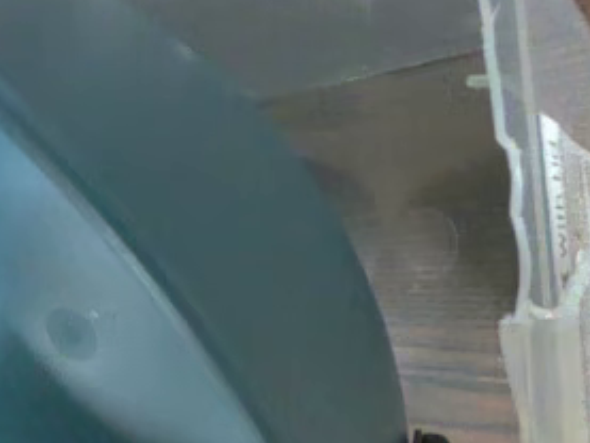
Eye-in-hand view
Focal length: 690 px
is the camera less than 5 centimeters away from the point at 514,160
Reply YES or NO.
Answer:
NO
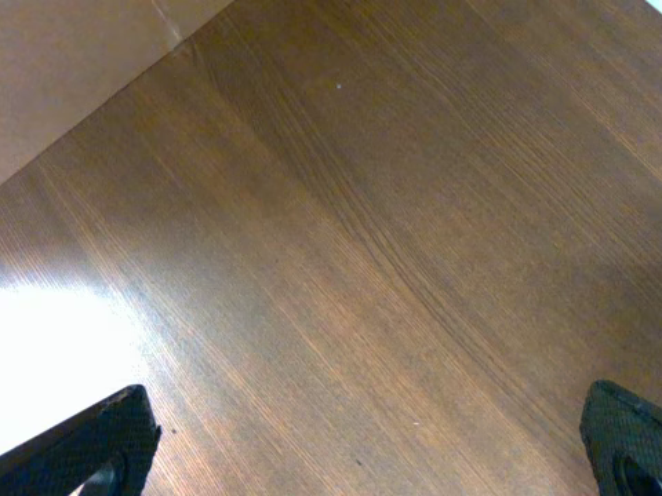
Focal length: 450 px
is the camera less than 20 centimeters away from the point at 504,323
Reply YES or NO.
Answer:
NO
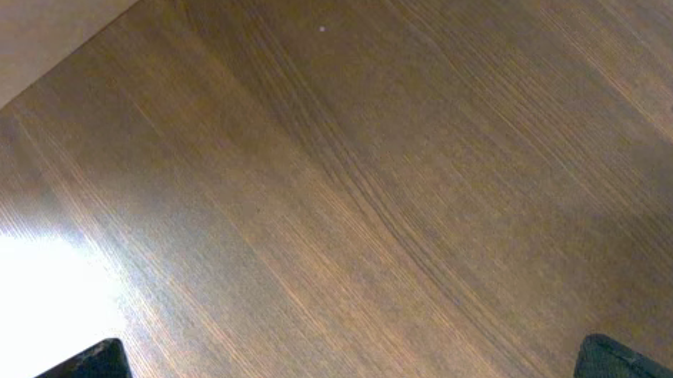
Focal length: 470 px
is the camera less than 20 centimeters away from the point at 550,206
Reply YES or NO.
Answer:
NO
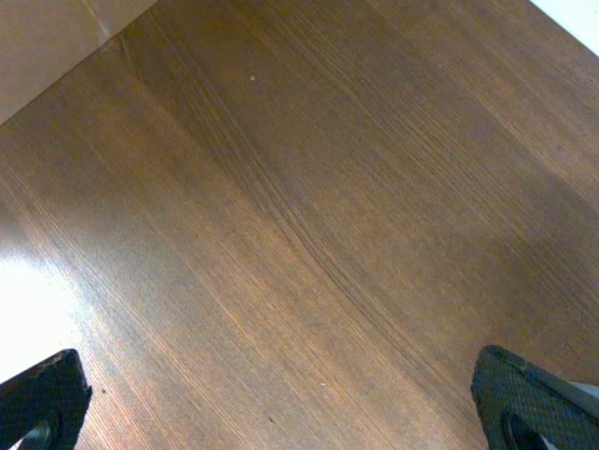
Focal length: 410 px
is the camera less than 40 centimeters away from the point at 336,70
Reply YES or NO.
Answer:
NO
